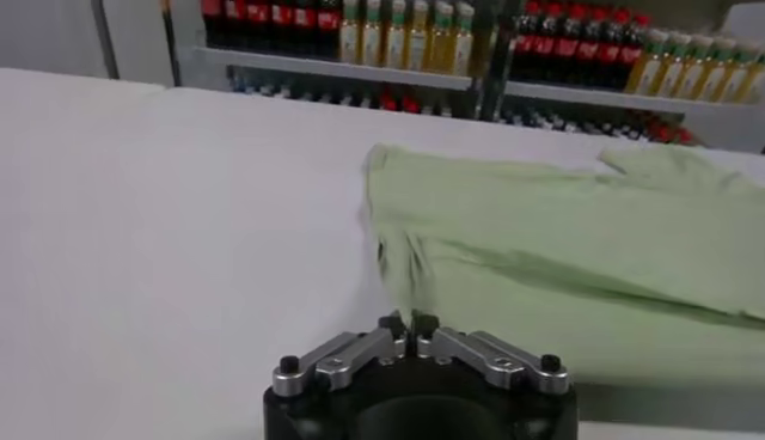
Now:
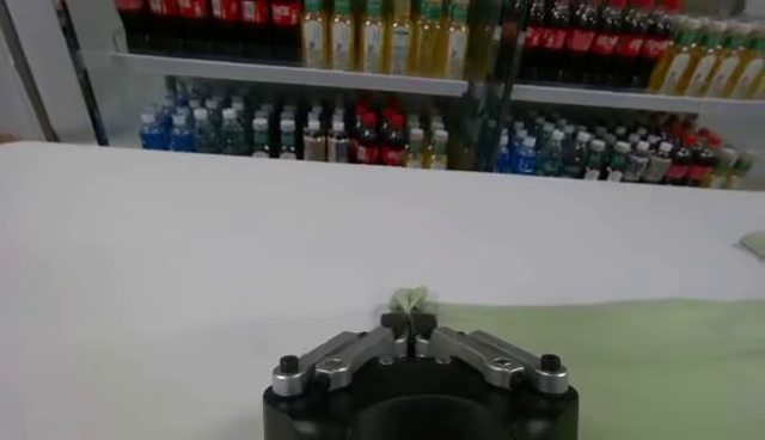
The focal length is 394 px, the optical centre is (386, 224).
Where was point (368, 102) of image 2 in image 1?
[390, 94]
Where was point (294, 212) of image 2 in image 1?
[336, 125]
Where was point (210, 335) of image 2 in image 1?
[298, 161]
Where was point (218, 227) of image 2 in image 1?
[295, 128]
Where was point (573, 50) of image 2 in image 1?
[559, 55]
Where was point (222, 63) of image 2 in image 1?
[277, 57]
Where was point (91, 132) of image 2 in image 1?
hidden
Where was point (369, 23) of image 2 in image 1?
[393, 29]
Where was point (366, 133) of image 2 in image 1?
hidden
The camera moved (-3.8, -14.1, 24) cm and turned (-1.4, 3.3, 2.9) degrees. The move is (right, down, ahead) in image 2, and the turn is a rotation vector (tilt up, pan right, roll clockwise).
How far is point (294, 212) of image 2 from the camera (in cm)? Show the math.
Same point in image 1: (336, 125)
Lens distortion: small
Without the rotation = (336, 125) rotated by (1.4, -3.3, -2.9) degrees = (307, 117)
Parallax in y = 117 - 212 = -95 px
Pixels from centre = 117 - 224 = -107 px
Depth = (focal length × move down - pixels from centre × move ahead) / parallax = (394 × (-14.1) - (-107) × 24) / (-95) = (-5555.4 - (-2568)) / (-95) = -2987.4 / (-95) = 31.4 cm
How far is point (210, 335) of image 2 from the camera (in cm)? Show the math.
Same point in image 1: (298, 161)
Lens distortion: small
Without the rotation = (298, 161) rotated by (1.4, -3.3, -2.9) degrees = (270, 155)
Parallax in y = 155 - 335 = -180 px
Pixels from centre = 155 - 224 = -69 px
Depth = (focal length × move down - pixels from centre × move ahead) / parallax = (394 × (-14.1) - (-69) × 24) / (-180) = (-5555.4 - (-1656)) / (-180) = -3899.4 / (-180) = 21.7 cm
